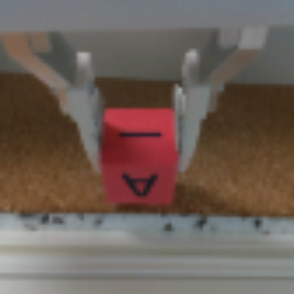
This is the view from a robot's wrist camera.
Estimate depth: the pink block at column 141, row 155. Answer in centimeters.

The range from the camera to the pink block at column 141, row 155 is 17.0 cm.

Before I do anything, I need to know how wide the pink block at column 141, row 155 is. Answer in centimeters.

From the image, the width of the pink block at column 141, row 155 is estimated at 3.4 cm.

